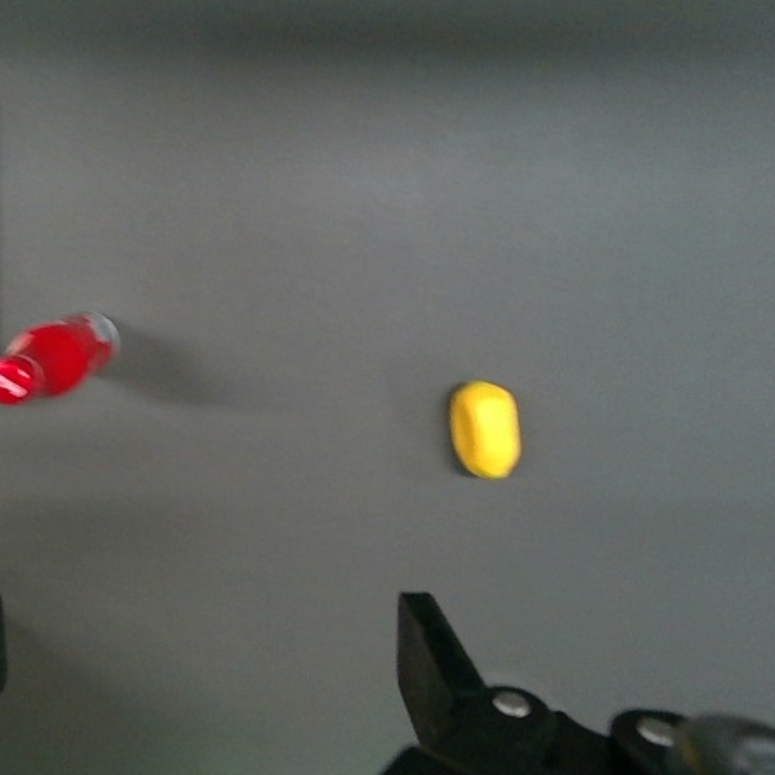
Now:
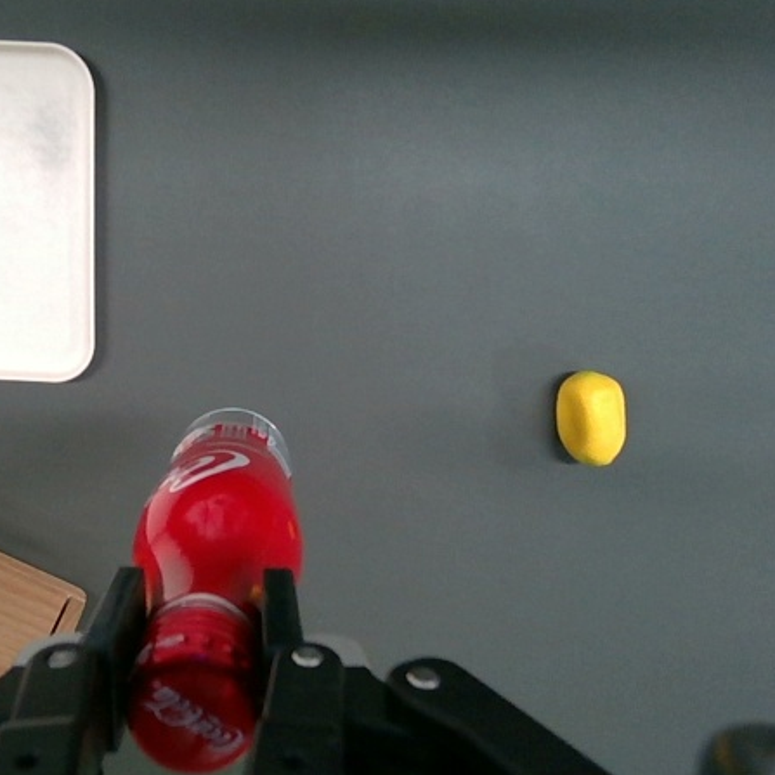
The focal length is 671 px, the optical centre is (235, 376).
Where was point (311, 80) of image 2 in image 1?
[193, 92]
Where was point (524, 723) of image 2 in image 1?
on the gripper
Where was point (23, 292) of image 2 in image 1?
out of view
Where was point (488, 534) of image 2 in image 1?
[389, 548]
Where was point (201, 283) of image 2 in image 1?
[91, 292]
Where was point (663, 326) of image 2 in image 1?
[557, 336]
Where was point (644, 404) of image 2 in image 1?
[540, 417]
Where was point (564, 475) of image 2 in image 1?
[459, 487]
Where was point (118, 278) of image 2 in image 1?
[9, 286]
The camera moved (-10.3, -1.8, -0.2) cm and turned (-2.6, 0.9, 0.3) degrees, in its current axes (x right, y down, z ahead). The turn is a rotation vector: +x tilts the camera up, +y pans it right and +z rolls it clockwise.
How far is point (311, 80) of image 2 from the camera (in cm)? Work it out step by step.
Same point in image 1: (193, 92)
Lens distortion: small
Without the rotation = (193, 92) rotated by (2.6, -0.9, -0.3) degrees = (180, 55)
Disparity in x = 180 - 311 = -131 px
Pixels from centre = 180 - 235 = -55 px
Depth = (focal length * move right - pixels from centre * move ahead) / disparity = (671 * (-10.3) - (-55) * (-0.2)) / (-131) = (-6911.3 - 11) / (-131) = -6922.3 / (-131) = 52.8 cm
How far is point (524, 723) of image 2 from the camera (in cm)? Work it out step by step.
Same point in image 1: it moves with the camera, so can't triangulate
Estimated depth ≈ 9.1 cm
